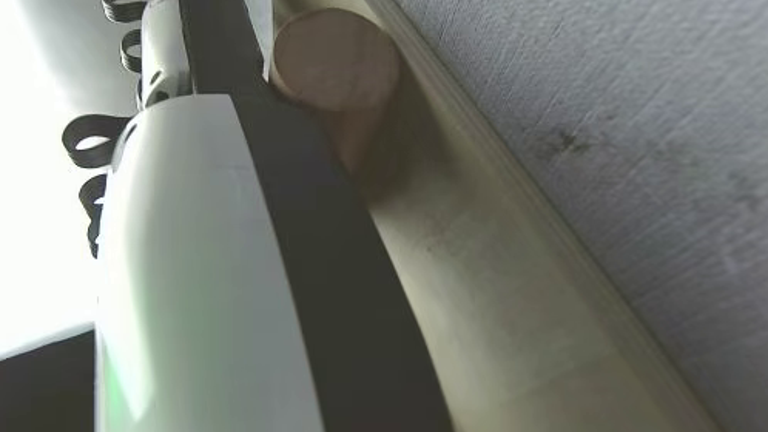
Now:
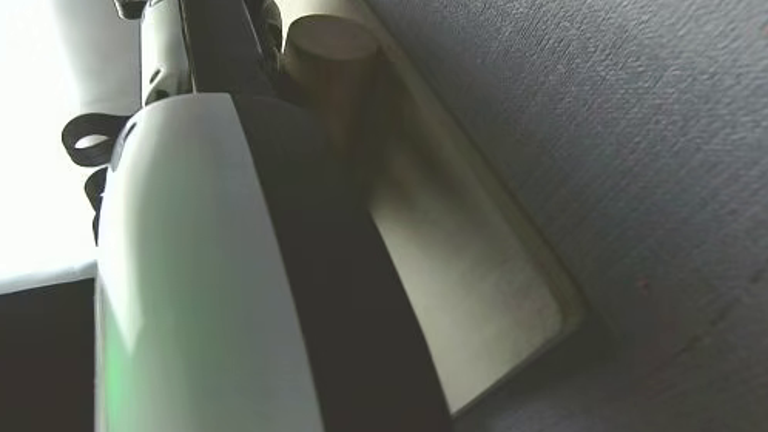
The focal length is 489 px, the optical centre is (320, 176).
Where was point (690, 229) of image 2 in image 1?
out of view
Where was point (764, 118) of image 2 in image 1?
out of view
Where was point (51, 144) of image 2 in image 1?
[73, 199]
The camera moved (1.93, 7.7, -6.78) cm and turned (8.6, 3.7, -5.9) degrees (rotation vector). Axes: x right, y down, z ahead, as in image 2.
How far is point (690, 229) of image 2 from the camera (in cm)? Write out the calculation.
In image 1: out of view, so can't triangulate
Estimated depth ≈ 7.8 cm
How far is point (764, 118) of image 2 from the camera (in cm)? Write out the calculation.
In image 1: out of view, so can't triangulate
Estimated depth ≈ 6.6 cm
